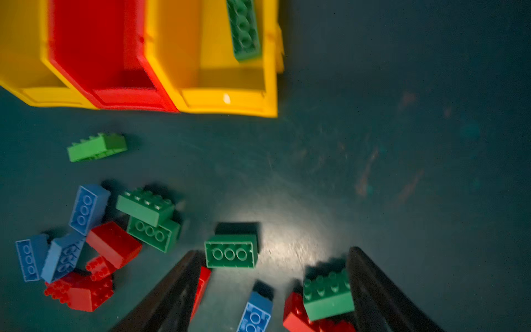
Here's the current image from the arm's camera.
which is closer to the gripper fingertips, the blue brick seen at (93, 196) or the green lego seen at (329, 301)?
green lego
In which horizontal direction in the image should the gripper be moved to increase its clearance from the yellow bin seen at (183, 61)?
right
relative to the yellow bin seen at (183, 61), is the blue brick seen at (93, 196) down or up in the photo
down
